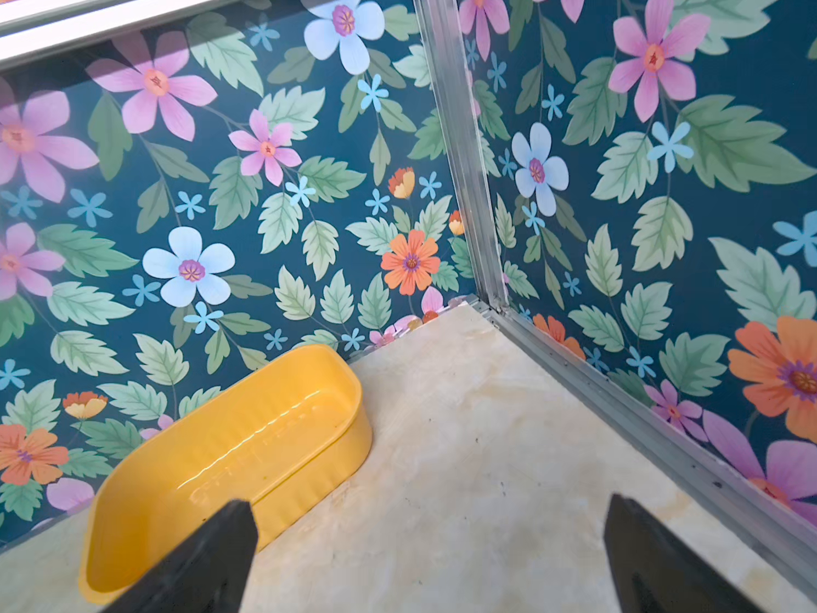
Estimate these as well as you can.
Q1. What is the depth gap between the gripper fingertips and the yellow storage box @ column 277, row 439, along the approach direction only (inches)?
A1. 10.2 in

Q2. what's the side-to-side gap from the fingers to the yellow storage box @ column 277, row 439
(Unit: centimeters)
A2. left: 16.4 cm

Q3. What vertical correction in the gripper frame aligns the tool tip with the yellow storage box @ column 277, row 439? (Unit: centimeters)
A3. down: 23.0 cm

